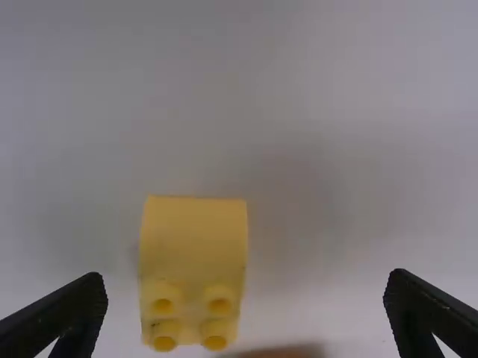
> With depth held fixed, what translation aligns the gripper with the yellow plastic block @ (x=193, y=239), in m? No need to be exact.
0.02 m left, then 0.02 m up
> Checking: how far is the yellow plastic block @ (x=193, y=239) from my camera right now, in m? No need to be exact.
approximately 0.08 m
